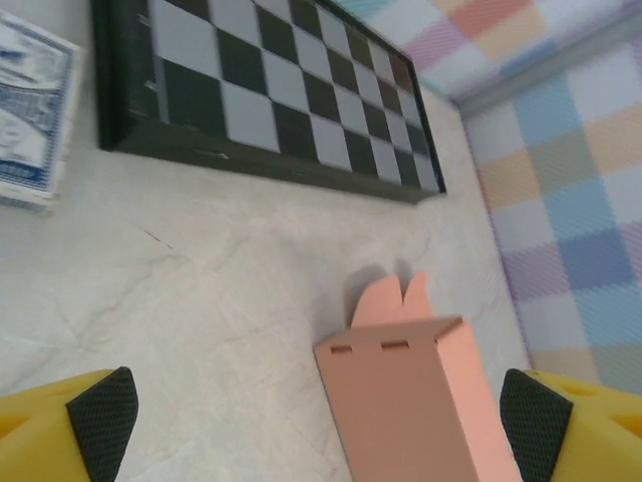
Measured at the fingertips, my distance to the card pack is 18 cm.
